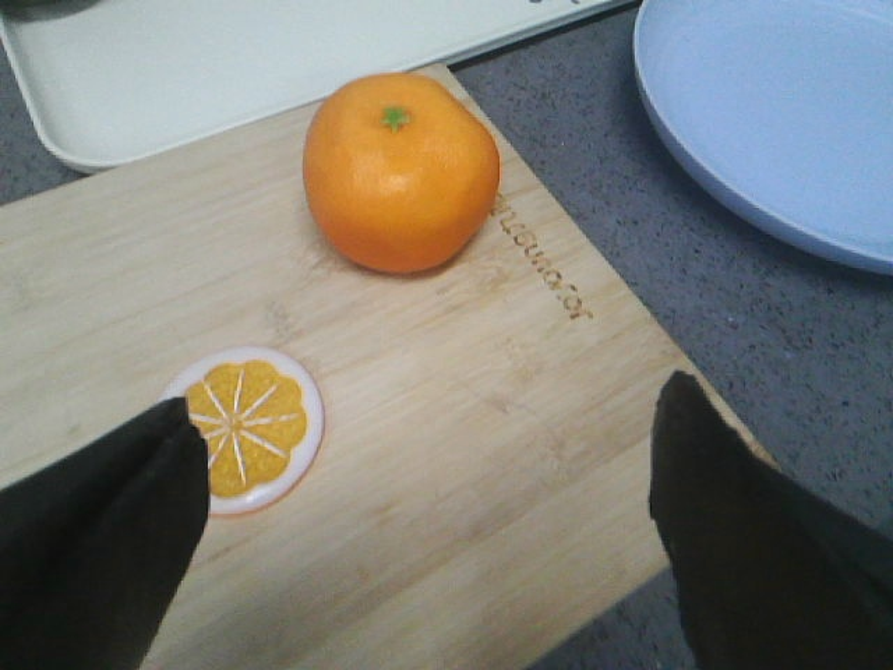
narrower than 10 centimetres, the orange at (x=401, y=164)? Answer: Yes
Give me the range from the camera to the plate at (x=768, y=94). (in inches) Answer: 14.1 inches, roughly.
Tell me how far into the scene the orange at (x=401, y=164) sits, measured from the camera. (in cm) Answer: Around 23.6 centimetres.
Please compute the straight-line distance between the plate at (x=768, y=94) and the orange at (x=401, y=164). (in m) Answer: roughly 0.229 metres
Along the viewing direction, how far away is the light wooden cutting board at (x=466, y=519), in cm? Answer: Maybe 22.5 centimetres.
